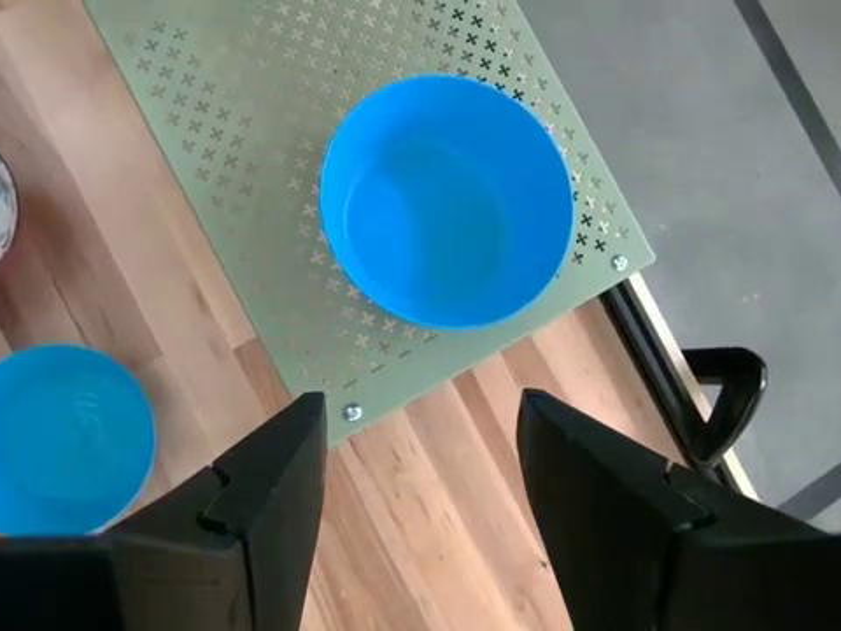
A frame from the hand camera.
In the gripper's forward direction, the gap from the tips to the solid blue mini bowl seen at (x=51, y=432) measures 9.1 in.
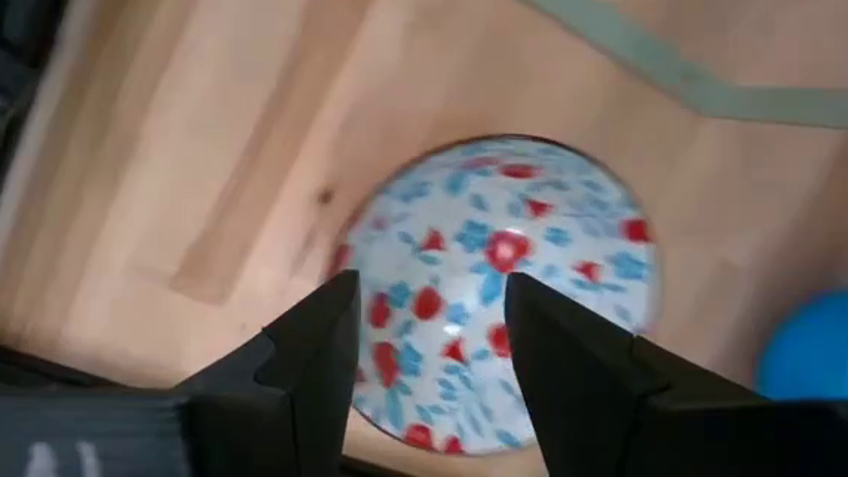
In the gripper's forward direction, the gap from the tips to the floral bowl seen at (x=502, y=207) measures 3.6 in.
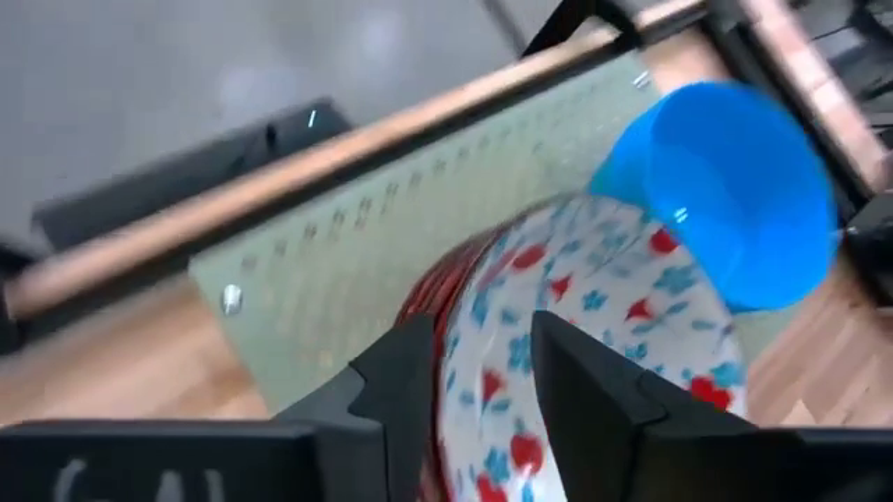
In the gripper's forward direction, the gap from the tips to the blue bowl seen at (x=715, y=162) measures 7.5 in.
